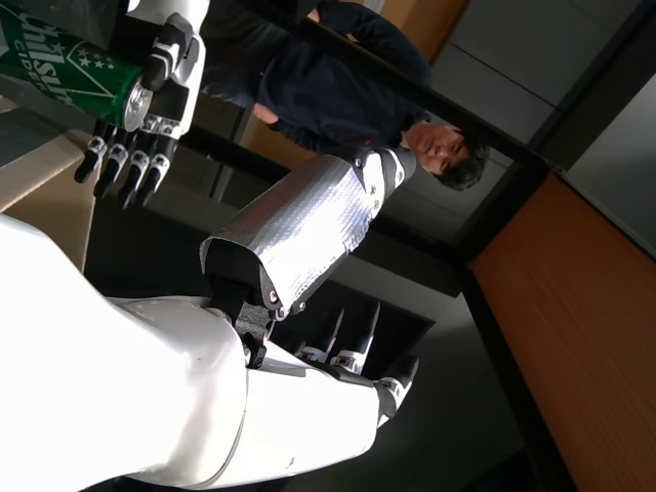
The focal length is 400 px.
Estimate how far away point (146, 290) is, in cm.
276.6
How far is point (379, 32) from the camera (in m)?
1.120
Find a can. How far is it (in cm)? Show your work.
Position in the image: (69, 69)
Opposite edges: (54, 97), (81, 40)
Apparent span = sqrt((81 - 54)^2 + (97 - 40)^2) = 63 px
Real span ≈ 5.0 cm
Depth = focal length * real span / apparent span = 400 * 5.0 / 63 = 31.7 cm
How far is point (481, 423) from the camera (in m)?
3.871
